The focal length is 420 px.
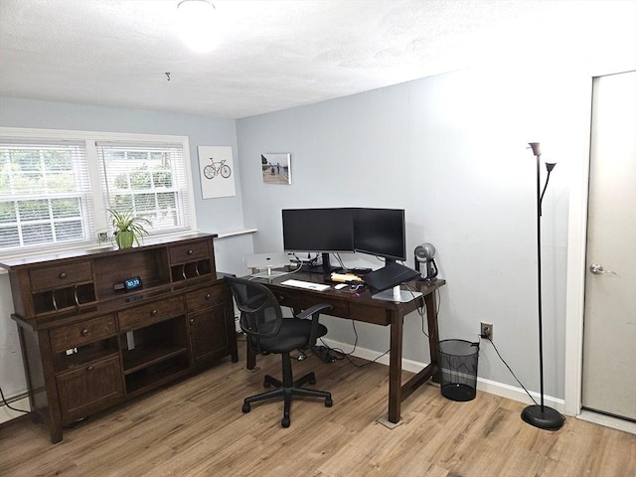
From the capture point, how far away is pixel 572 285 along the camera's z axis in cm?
252

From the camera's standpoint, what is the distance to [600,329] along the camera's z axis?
2.53m

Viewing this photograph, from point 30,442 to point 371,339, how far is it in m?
2.51

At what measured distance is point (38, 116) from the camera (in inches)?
118

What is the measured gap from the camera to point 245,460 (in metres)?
2.40

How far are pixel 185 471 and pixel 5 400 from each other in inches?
61.3

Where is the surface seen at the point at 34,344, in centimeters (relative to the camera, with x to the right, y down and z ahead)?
(-182, 68, 269)

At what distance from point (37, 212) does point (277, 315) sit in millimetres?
1941

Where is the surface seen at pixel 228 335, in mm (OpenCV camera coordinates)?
(-780, 840, 3643)

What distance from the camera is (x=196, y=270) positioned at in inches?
142

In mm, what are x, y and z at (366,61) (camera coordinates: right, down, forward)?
(278, -1024, 2424)

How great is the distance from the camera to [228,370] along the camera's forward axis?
11.7 feet

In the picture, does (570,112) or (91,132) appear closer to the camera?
(570,112)

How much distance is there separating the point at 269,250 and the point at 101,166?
1.69m

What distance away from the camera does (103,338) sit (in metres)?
2.86

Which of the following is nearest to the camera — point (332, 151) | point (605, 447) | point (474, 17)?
point (474, 17)

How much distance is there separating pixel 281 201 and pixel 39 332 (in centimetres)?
221

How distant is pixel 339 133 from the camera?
3.47 meters

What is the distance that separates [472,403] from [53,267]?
293cm

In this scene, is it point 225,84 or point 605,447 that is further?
point 225,84

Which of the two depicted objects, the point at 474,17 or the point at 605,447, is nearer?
the point at 474,17

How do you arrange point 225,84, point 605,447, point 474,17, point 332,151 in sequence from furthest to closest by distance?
point 332,151
point 225,84
point 605,447
point 474,17

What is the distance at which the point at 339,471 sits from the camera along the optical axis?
2.27 m
